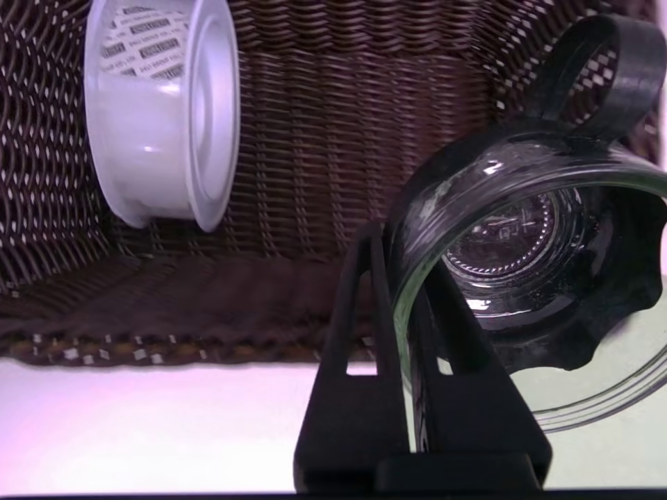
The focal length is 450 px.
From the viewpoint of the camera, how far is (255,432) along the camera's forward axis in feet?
0.87

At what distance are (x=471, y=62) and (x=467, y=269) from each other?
196 millimetres

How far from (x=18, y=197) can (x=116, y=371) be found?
111 mm

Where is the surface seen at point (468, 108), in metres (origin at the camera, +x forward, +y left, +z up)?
(0.270, -0.083, 0.086)

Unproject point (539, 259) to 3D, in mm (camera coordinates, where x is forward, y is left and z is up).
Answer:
(123, -58, -3)

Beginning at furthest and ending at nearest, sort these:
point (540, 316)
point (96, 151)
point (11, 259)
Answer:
point (11, 259)
point (96, 151)
point (540, 316)

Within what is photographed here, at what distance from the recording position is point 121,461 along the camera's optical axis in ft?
0.86

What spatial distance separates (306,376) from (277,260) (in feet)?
0.24

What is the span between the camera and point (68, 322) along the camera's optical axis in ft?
0.56

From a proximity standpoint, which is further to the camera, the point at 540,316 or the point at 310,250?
the point at 310,250

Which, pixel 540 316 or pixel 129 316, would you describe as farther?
pixel 129 316

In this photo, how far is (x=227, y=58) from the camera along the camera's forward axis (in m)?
0.22

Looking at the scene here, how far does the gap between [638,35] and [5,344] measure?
8.32 inches

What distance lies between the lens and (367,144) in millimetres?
269

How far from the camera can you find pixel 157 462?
0.859ft

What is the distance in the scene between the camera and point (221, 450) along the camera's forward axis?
0.26m

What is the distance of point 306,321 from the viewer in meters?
0.18

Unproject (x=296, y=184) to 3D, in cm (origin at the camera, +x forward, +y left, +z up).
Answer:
(26.5, 2.2, 3.9)

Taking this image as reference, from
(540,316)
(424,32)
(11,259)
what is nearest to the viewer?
(540,316)

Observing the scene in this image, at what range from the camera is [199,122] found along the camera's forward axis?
17.2cm

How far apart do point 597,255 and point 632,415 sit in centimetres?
21.8

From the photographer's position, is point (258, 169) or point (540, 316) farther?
point (258, 169)

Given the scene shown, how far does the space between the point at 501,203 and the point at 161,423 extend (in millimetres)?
246
